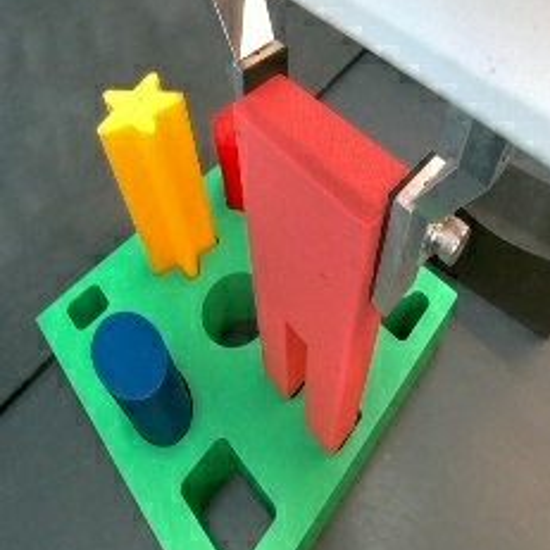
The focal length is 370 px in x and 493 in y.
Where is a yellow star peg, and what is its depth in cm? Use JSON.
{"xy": [158, 177], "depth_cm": 23.9}
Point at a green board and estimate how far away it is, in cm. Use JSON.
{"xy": [277, 548], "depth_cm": 20.6}
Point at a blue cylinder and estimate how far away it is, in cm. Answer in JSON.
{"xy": [141, 377], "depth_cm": 20.1}
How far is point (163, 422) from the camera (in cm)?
21.6
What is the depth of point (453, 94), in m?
0.069
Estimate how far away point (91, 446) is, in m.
0.287
